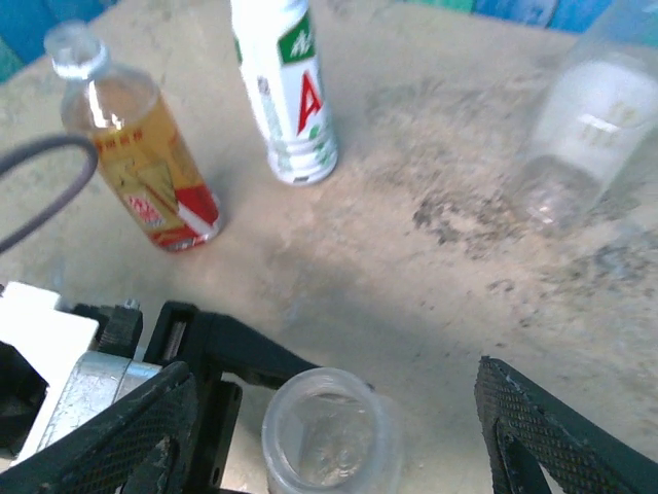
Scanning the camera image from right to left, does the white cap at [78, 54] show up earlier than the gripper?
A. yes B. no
B
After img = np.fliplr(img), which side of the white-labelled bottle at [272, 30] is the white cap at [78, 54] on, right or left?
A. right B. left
A
